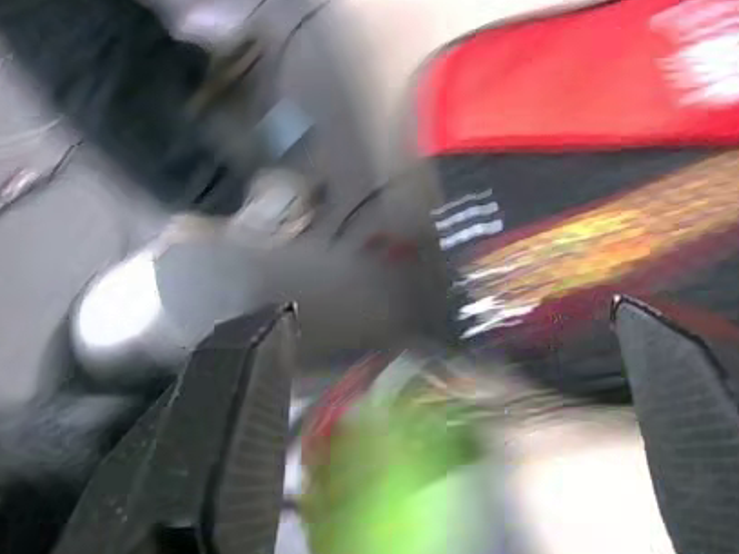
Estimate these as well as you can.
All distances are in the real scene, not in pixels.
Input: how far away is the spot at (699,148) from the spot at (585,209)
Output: I get 3.2 cm.
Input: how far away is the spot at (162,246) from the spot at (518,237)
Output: I get 22.3 cm.
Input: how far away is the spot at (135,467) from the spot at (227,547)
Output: I get 1.2 cm.
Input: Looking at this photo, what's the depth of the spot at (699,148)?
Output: The camera is 17.8 cm from the spot at (699,148).
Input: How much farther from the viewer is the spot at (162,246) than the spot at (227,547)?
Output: Looks like 29.4 cm.
